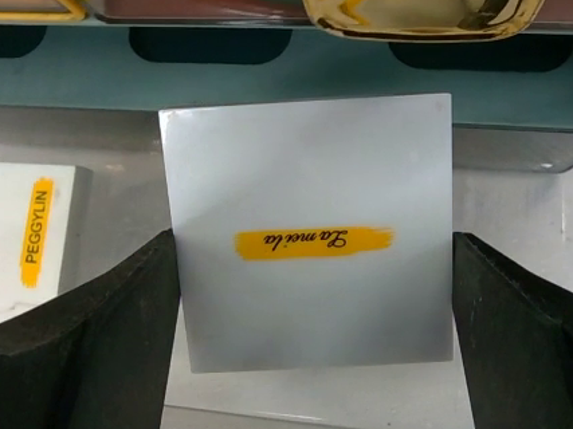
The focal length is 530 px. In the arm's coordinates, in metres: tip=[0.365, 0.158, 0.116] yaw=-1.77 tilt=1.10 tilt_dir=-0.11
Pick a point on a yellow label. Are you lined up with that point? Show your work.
Yellow label: at (313, 241)
Where the gripper would land if lowered straight down: (314, 251)
Gap right in the image ≈ 0.002 m
Gap up in the image ≈ 0.001 m
Image right, in the arm's axes = (cos(yaw), sin(yaw)) = (cos(-1.77), sin(-1.77)) = (-0.198, -0.980)
Image up, in the arm's axes = (-sin(yaw), cos(yaw)) = (0.980, -0.198)
Move = gap right · image right + gap up · image up = 0.002 · (-0.198, -0.980) + 0.001 · (0.980, -0.198) = (0.001, -0.002) m
New position = tip + move = (0.365, 0.158) + (0.001, -0.002) = (0.366, 0.156) m
Distance to move = √(0.001² + (-0.002)²) = 0.002 m
Lined up (within 0.02 m)? 0.002 < 0.02, so yes
